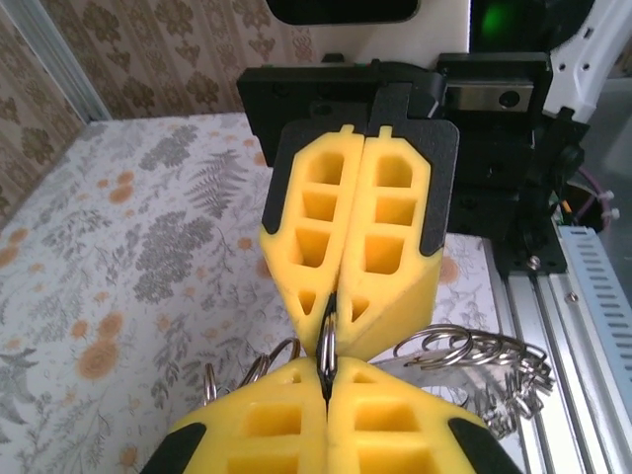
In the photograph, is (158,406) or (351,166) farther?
(158,406)

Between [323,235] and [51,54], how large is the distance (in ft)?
2.785

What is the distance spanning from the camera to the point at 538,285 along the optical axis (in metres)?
0.415

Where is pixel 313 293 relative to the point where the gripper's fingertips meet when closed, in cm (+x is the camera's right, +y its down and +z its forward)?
(-0.3, -2.0, 0.6)

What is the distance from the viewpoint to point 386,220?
0.355ft

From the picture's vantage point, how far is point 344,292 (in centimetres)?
9.7

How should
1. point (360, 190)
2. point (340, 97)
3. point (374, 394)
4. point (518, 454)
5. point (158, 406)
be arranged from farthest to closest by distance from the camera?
point (158, 406)
point (518, 454)
point (340, 97)
point (360, 190)
point (374, 394)

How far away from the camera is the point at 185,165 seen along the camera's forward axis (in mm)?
635

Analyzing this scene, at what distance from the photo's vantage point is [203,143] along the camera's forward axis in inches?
26.31

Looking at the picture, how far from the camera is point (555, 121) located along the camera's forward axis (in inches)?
13.64

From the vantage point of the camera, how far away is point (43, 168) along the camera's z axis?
2.327ft

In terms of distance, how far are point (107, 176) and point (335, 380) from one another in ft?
2.253

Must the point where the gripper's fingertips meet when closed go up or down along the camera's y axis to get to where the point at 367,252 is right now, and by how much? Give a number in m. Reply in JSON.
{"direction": "up", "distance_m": 0.030}

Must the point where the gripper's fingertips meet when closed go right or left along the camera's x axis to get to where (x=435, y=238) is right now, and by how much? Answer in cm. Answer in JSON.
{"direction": "right", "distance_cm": 2.7}

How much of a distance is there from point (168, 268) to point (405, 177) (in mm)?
452

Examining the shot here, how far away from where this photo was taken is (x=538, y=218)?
44.9cm

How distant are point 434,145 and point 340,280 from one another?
4.5 cm

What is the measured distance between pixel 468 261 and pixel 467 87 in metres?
0.356

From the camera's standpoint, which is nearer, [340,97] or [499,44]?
[340,97]

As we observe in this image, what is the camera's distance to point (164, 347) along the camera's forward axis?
0.427 metres

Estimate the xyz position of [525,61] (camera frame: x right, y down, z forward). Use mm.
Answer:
(63, -53, 116)

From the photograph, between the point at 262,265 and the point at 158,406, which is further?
the point at 262,265

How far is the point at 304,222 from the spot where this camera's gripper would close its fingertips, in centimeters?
4.1

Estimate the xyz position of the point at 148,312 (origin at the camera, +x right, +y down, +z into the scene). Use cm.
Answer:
(-20.5, 9.0, 45.9)

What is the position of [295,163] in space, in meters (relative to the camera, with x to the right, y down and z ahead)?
(-0.007, -0.022, 0.113)

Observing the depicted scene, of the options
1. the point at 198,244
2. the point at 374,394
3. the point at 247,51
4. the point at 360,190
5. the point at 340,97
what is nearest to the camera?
the point at 374,394
